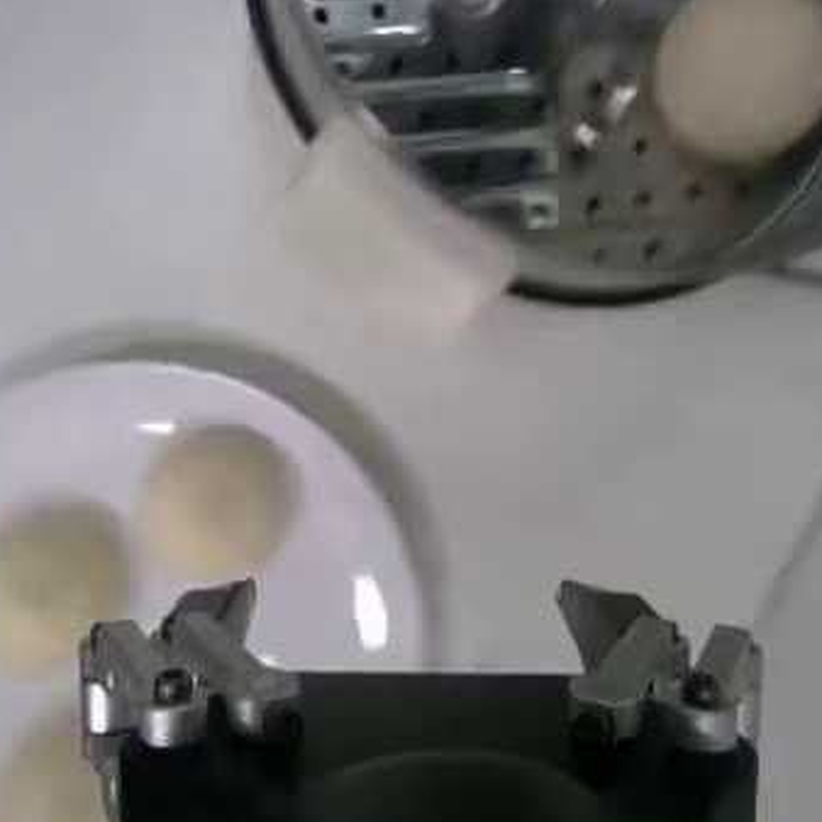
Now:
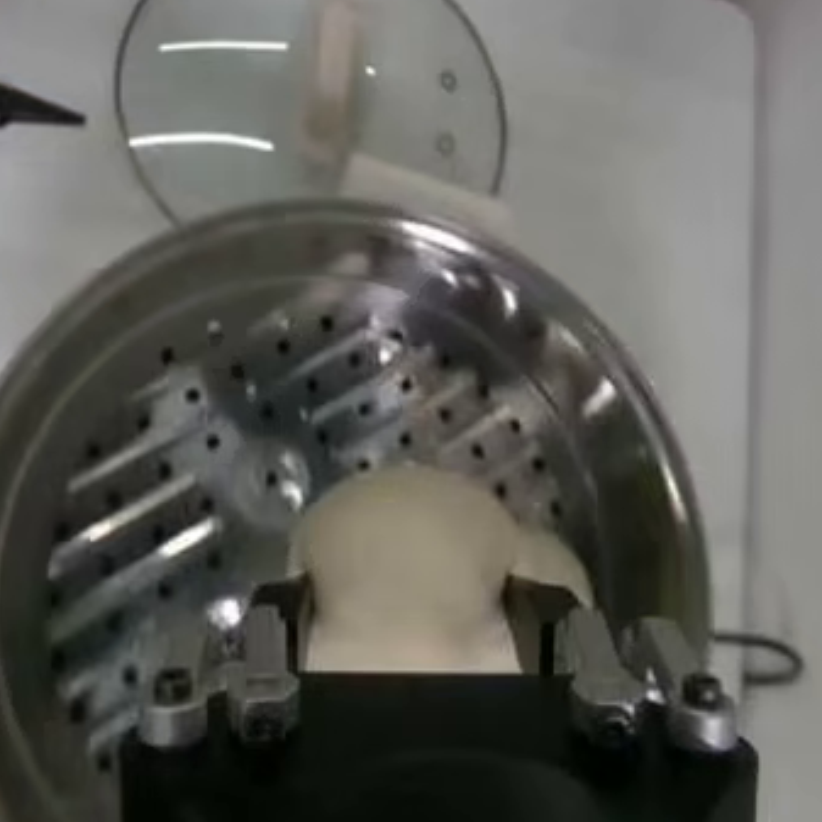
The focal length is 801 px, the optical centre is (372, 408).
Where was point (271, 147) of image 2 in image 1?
out of view
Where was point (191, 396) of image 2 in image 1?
out of view
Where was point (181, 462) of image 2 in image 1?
out of view
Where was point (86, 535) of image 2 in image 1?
out of view
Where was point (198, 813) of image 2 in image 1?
on the gripper
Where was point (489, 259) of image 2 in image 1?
out of view
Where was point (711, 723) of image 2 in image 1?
on the gripper
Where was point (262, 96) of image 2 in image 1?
out of view
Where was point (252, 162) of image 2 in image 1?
out of view
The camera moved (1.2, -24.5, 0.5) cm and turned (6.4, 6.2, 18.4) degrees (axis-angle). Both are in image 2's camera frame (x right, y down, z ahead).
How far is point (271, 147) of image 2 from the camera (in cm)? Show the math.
Match in image 1: out of view, so can't triangulate
Depth: about 55.6 cm
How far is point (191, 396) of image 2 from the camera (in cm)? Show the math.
Match in image 1: out of view, so can't triangulate
Depth: about 36.7 cm
